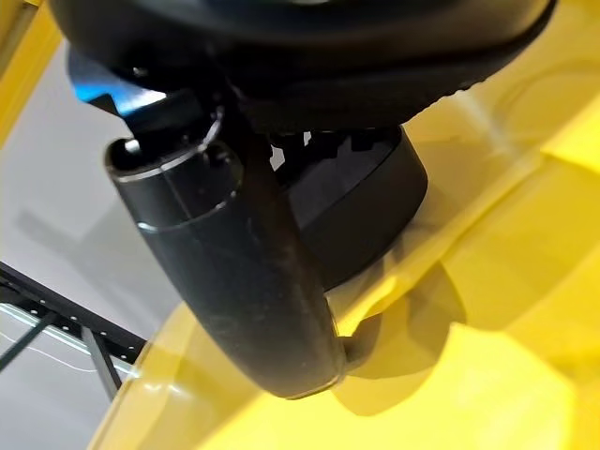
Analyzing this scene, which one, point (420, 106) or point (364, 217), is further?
point (364, 217)

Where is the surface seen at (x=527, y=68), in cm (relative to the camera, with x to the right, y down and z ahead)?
(13.3, -9.5, 16.4)

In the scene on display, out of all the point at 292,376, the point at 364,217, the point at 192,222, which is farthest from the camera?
the point at 364,217

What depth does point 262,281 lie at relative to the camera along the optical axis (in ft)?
0.245

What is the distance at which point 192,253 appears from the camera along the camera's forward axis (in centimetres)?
6.8

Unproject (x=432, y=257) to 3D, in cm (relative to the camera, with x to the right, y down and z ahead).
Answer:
(5.8, 1.0, 12.3)

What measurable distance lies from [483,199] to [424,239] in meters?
0.029

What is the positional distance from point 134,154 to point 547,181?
0.141m

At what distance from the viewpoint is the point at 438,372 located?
0.298 feet

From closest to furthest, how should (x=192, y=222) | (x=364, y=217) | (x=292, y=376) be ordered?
(x=192, y=222) < (x=292, y=376) < (x=364, y=217)

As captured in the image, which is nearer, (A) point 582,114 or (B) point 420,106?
(B) point 420,106

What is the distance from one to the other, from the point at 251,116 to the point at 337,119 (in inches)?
0.77

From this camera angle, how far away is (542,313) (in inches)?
3.18

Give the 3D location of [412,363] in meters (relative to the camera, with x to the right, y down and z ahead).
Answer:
(0.039, 0.045, 0.099)

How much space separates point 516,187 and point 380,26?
0.104 metres

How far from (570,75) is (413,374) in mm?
165

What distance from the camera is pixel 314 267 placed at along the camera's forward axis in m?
0.087

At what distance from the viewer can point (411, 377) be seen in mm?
96

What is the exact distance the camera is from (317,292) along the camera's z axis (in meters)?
0.085

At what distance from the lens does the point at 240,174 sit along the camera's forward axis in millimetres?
65

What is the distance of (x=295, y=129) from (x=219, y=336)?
0.198ft

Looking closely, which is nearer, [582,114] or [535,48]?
[582,114]

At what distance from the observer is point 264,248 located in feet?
0.238
